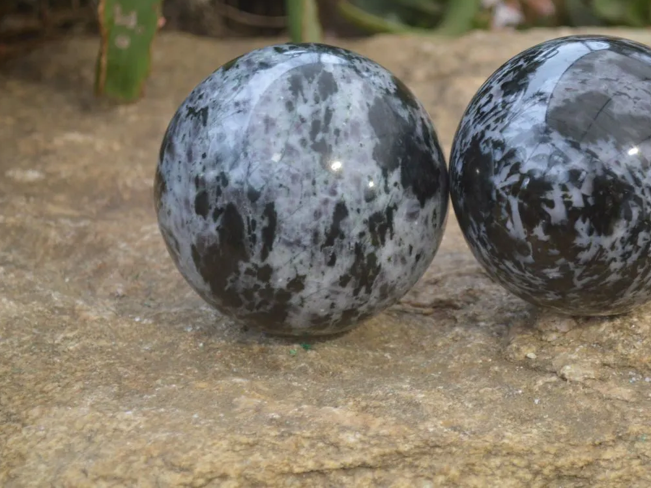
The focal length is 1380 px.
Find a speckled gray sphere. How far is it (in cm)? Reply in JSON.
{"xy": [302, 188], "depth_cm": 29.8}
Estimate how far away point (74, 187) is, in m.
0.405
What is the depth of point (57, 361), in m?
0.313
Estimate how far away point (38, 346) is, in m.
0.319
